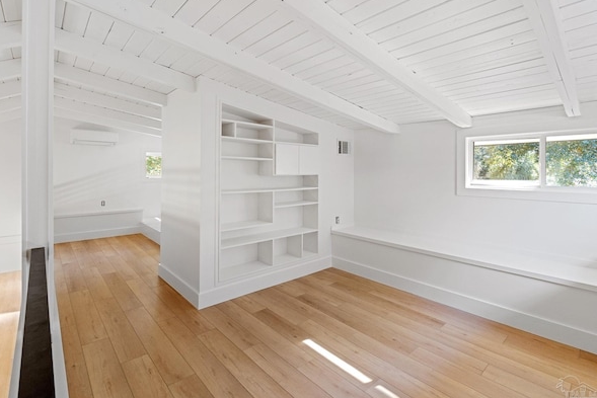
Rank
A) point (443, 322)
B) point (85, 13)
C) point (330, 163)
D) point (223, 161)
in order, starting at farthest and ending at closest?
point (330, 163) → point (223, 161) → point (443, 322) → point (85, 13)

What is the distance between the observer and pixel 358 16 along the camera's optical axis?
165 centimetres

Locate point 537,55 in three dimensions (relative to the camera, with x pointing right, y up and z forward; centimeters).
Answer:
(157, 95, 191)

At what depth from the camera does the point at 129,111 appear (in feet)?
12.0

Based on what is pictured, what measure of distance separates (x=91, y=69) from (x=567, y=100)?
419 cm

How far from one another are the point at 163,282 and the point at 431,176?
352 cm

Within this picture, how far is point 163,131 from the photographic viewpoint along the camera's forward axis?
3472 mm

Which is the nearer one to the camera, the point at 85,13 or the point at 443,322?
the point at 85,13

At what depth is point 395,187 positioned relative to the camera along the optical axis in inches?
154

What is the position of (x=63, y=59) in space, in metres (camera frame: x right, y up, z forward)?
(-2.16, 1.29, 2.51)

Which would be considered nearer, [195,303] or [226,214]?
[195,303]

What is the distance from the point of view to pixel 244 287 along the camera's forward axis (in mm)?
3116

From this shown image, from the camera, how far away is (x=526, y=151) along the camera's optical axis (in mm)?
3033

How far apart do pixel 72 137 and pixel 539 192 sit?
22.7ft

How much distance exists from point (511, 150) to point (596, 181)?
0.72 meters

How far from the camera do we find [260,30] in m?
1.85

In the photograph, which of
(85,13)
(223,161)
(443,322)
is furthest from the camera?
(223,161)

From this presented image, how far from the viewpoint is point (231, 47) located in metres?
2.05

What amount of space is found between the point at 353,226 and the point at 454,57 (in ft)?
9.00

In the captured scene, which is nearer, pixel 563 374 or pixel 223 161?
pixel 563 374

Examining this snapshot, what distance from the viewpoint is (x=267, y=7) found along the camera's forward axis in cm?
164

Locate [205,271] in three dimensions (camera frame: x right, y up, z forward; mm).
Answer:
(-933, -725, 2812)

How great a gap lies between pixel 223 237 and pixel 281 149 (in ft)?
4.08
